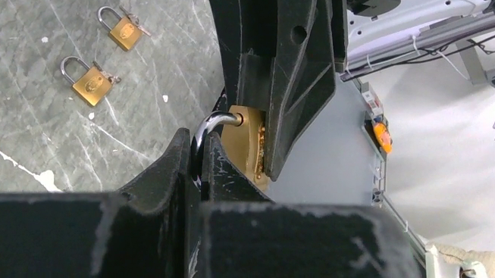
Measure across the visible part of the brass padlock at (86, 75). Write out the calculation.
True size ~ 5.7 cm
Edge pixels: (68, 57), (105, 94)
Apparent size = sqrt((105 - 68)**2 + (94 - 57)**2) = 52 px
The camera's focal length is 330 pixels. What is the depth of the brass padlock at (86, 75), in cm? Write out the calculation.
Distance = focal length * true size / apparent size = 330 * 5.7 / 52 = 36.2 cm
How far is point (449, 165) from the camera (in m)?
1.304
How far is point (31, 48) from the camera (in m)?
0.336
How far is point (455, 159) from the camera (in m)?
1.266
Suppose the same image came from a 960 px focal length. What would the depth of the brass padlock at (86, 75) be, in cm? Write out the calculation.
Distance = focal length * true size / apparent size = 960 * 5.7 / 52 = 105.2 cm
